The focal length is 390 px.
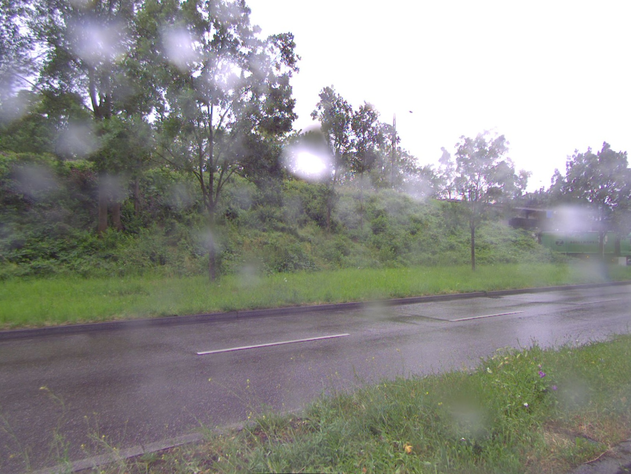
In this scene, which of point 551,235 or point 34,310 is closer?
point 34,310

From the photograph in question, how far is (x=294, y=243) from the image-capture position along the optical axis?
60.9 ft

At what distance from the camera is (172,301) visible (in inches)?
383

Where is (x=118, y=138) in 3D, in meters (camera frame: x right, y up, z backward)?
(-5.02, 2.40, -9.66)

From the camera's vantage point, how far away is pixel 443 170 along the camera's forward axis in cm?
2186

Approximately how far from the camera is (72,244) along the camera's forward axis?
15.0 meters

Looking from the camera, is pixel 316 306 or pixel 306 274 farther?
pixel 306 274

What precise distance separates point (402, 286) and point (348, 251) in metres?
7.83

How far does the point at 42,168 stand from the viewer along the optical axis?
59.3ft

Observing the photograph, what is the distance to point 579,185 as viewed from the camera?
29781 millimetres

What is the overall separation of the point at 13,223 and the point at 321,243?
14.2 m

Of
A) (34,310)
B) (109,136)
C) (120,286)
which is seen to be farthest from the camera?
(120,286)

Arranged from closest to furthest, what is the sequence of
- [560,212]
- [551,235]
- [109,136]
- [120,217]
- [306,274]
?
[109,136]
[306,274]
[120,217]
[560,212]
[551,235]

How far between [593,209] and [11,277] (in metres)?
35.4

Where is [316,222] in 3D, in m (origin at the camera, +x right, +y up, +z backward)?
(0.05, 0.81, -23.55)

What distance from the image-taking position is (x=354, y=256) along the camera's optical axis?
21.3 meters

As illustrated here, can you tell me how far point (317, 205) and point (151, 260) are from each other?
36.8ft

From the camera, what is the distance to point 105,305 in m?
8.77

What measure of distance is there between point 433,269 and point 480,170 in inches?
210

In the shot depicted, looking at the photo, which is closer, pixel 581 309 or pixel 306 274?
pixel 581 309

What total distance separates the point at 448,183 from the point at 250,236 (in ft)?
36.3

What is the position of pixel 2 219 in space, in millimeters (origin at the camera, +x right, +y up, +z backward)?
(-12593, 696, -15007)

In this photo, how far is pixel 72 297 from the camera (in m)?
9.68
